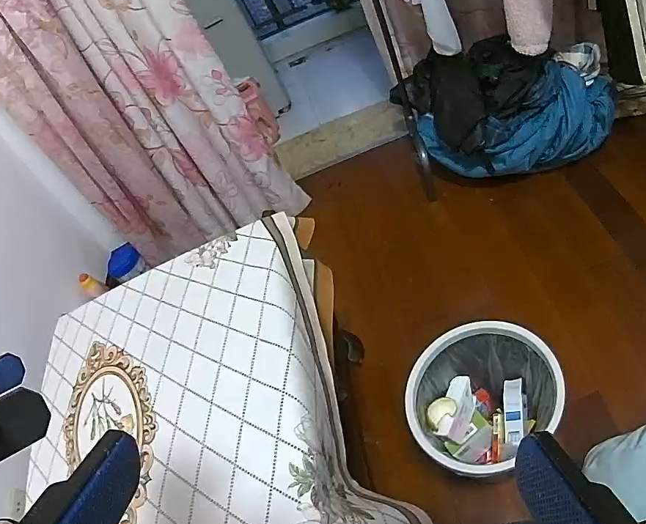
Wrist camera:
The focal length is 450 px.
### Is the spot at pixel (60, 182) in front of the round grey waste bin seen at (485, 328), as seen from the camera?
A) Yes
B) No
B

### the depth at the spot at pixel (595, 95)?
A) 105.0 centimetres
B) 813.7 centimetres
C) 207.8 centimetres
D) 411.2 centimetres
A

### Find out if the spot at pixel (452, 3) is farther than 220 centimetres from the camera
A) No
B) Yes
A

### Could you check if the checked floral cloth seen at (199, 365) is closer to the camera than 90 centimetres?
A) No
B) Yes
B

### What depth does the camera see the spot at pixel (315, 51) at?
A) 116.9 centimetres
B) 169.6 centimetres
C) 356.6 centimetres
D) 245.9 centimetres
D

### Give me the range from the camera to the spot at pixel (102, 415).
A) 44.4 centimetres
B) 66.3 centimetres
B

